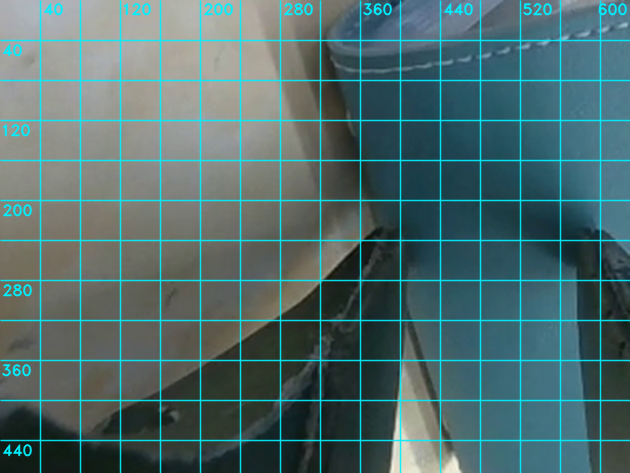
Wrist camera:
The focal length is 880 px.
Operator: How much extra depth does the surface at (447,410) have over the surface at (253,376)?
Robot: Around 8.9 cm
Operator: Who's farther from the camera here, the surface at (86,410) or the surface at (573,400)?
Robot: The surface at (573,400)
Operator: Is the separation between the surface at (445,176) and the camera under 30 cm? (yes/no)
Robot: Yes
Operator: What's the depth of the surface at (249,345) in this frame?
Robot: Around 10.0 cm
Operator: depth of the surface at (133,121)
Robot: Around 12.2 cm
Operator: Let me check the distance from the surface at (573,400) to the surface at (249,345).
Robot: Around 9.0 cm
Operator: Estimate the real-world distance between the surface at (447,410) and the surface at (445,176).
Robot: Around 5.8 cm
